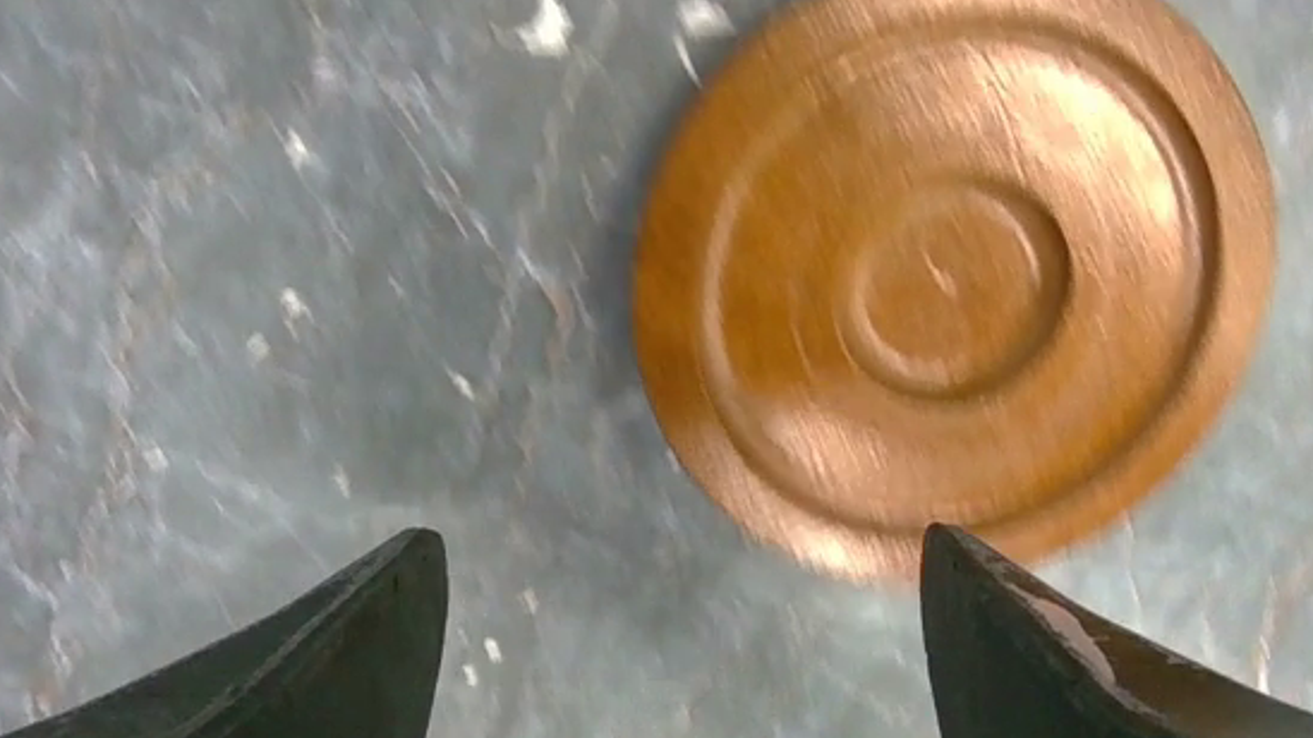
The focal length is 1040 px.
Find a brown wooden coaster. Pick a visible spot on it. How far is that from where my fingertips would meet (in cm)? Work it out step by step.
Where the fingertips would meet: pixel (678, 552), depth ~ 14.9 cm
Brown wooden coaster: pixel (954, 264), depth ~ 17.6 cm
Ahead = object depth - fingertip depth = 17.6 - 14.9 = 2.7 cm
Right of the fingertips ~ 4.7 cm
Down from the fingertips ~ -4.5 cm
Total distance = sqrt(ahead**2 + right**2 + down**2) = sqrt(2.7**2 + 4.7**2 + (-4.5)**2) = 7.0 cm
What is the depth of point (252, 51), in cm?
16.6
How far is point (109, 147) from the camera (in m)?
0.170
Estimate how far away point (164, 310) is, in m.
0.180
